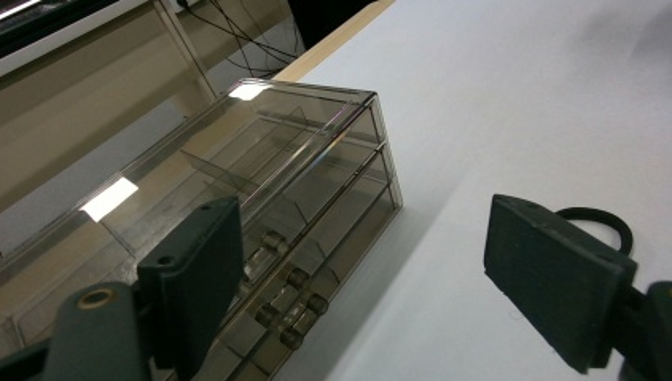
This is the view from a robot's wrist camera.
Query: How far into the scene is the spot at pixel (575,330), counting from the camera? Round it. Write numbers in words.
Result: seven centimetres
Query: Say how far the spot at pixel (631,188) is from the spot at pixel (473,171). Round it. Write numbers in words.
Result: ten centimetres
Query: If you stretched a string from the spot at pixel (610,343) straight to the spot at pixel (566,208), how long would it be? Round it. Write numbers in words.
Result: twenty centimetres
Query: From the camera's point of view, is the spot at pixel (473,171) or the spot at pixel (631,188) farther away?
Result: the spot at pixel (473,171)
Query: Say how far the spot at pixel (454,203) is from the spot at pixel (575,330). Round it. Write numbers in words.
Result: twenty centimetres
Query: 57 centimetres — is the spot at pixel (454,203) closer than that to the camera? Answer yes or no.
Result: yes
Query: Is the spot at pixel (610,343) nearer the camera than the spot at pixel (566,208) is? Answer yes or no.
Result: yes
